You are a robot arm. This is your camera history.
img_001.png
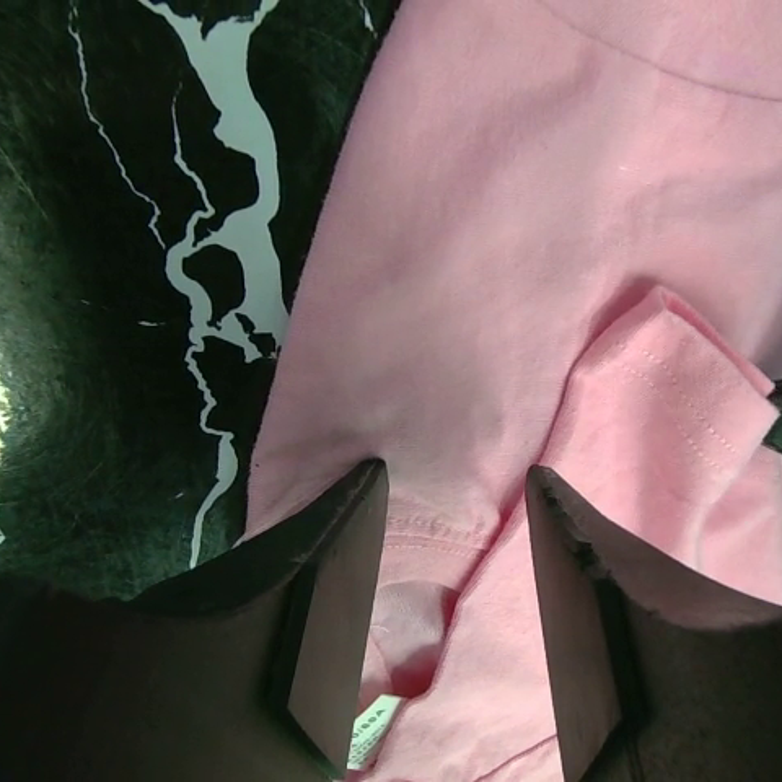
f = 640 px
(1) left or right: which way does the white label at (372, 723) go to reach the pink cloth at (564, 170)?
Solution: right
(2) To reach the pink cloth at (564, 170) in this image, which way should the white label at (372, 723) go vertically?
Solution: up
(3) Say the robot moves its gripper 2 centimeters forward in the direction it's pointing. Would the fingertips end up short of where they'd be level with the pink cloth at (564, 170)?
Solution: yes
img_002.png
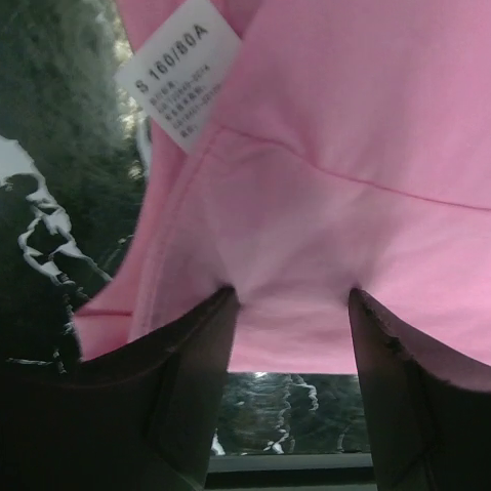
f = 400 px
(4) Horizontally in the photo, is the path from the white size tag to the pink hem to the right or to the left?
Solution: right
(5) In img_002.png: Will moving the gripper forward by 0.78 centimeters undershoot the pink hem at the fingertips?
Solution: yes
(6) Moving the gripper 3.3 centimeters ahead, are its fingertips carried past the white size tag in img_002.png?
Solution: yes
